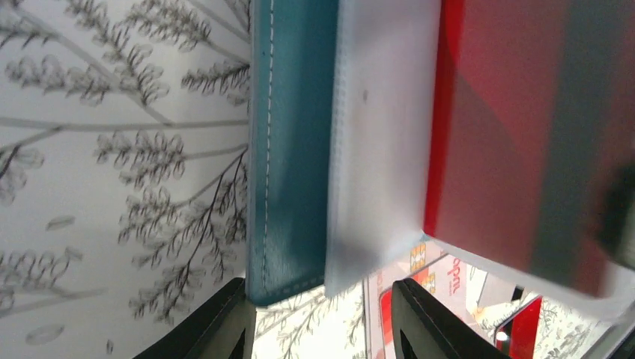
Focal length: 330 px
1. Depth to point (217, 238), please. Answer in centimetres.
9.1 centimetres.
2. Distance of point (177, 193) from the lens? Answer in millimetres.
83 millimetres.
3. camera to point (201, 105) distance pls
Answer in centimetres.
8.1 centimetres.
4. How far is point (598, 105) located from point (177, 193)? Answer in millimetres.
99 millimetres.
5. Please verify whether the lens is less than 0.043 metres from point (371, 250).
No.
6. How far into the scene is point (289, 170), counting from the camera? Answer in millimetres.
75 millimetres.
